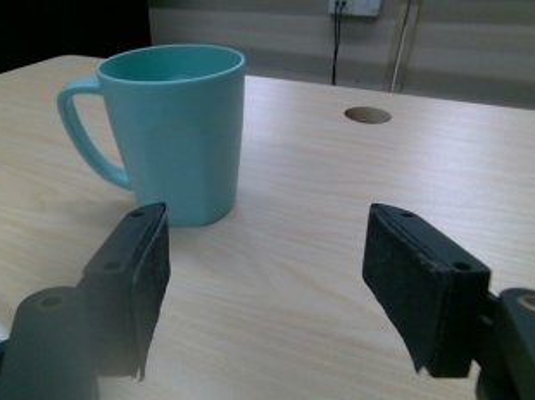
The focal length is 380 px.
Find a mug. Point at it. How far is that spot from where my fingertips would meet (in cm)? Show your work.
Where the fingertips would meet: at (263, 228), depth ≈ 11.2 cm
Mug: at (169, 87), depth ≈ 19.0 cm
Ahead = object depth − fingertip depth = 19.0 − 11.2 = 7.8 cm
Right of the fingertips ≈ -4.1 cm
Down from the fingertips ≈ -6.7 cm
Straight-line distance = √(ahead² + right² + down²) = √(7.8² + (-4.1)² + (-6.7)²) = 11.1 cm
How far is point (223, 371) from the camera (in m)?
0.170
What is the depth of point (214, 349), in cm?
17.9
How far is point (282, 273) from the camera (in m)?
0.218
